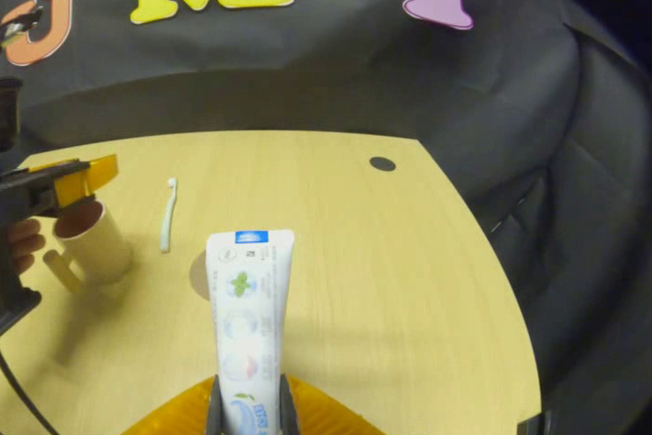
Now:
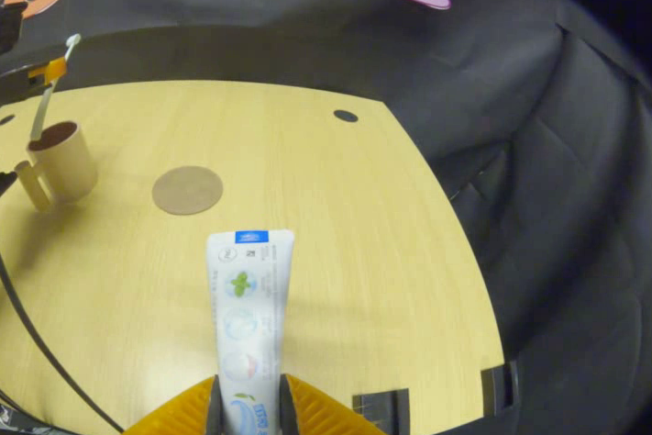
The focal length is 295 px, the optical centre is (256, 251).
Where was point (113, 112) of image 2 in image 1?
[140, 172]
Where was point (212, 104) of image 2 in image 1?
[243, 160]
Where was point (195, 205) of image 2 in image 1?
hidden
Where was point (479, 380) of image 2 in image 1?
[514, 432]
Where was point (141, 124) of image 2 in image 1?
[171, 188]
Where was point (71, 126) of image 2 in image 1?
[98, 207]
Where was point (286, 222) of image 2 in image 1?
[332, 303]
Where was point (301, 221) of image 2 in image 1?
[347, 301]
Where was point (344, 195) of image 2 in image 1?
[390, 263]
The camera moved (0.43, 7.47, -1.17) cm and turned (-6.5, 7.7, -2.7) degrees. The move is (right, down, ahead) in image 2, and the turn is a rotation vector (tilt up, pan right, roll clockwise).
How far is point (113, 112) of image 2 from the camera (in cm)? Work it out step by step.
Same point in image 1: (140, 172)
Lens distortion: too large to triangulate
Depth ≈ 49.0 cm
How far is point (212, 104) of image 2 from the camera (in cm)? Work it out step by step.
Same point in image 1: (243, 160)
Lens distortion: too large to triangulate
Depth ≈ 52.2 cm
